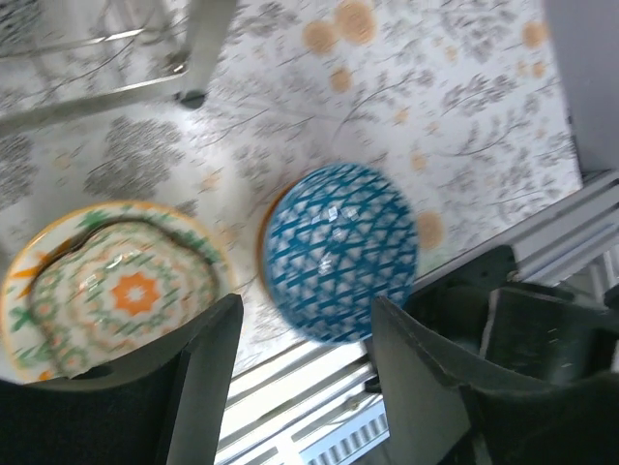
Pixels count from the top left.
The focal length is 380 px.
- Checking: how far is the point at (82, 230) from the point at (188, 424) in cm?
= 16
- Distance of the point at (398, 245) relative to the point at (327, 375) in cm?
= 14
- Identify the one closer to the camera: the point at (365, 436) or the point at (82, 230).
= point at (82, 230)
